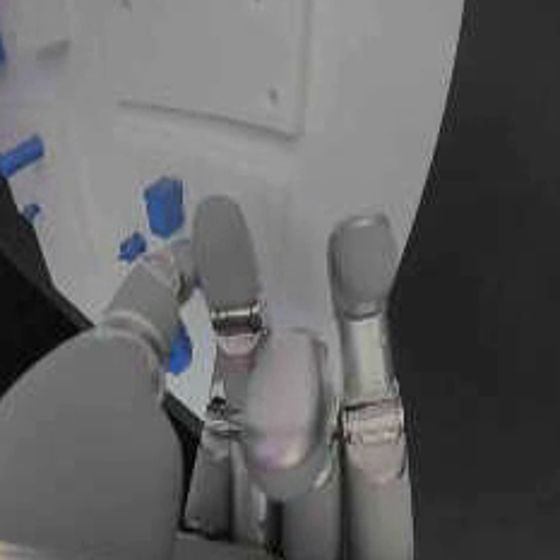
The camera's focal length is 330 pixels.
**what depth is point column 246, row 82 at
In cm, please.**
12.6 cm

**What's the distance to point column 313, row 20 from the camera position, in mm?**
112 mm

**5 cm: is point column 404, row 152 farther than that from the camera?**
Yes

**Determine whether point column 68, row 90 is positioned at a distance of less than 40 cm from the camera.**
Yes

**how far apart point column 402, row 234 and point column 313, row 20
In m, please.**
0.072 m

